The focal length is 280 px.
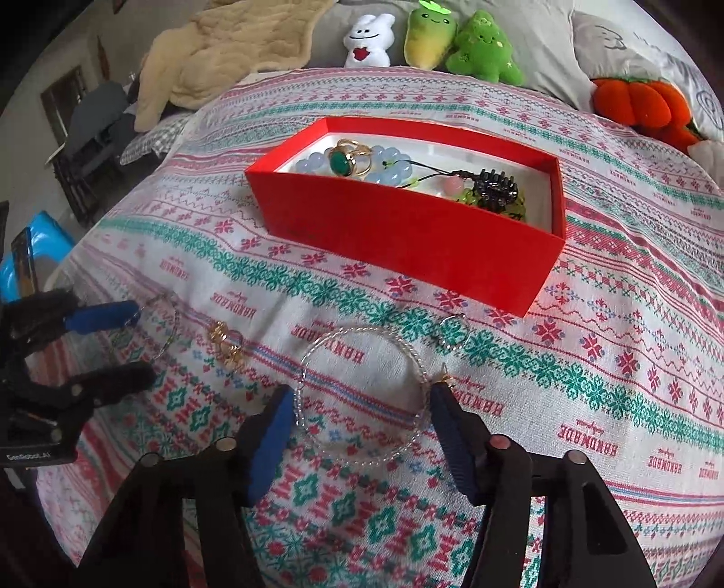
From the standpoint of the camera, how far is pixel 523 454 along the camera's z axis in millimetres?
66

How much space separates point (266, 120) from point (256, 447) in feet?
1.238

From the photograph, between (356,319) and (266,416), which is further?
(356,319)

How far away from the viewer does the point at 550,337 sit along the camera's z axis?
4.71 inches

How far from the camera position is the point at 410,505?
0.090 m

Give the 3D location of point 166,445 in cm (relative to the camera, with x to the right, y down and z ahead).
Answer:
(-10.2, 6.6, 10.7)

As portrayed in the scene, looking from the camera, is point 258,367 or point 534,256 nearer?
point 534,256

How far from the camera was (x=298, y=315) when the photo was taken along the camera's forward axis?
145mm

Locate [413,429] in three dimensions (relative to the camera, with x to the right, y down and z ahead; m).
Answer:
(0.021, 0.046, 0.108)

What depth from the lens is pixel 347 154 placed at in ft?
0.475

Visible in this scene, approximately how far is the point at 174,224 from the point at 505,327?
0.842 feet

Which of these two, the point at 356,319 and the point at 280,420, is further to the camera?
the point at 356,319

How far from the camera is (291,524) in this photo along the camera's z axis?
0.089 m

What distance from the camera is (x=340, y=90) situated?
324 mm

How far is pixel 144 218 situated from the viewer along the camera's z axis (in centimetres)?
20.3

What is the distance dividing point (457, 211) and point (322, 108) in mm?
357

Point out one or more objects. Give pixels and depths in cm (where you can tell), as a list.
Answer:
- red box (407, 235): 12.9 cm
- green-stoned gold ring (345, 161)
- clear beaded bracelet (362, 393)

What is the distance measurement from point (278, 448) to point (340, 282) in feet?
0.303
